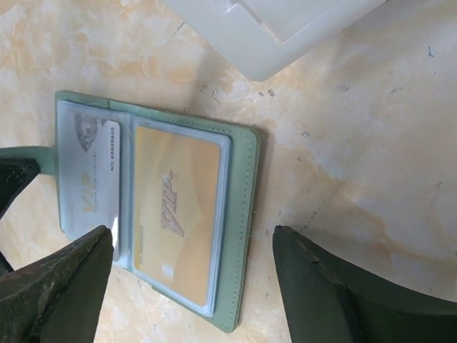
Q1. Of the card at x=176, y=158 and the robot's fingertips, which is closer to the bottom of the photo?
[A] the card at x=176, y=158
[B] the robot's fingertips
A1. B

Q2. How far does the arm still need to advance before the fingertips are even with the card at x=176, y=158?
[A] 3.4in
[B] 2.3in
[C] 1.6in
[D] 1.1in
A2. C

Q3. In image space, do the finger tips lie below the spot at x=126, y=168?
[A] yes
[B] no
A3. A

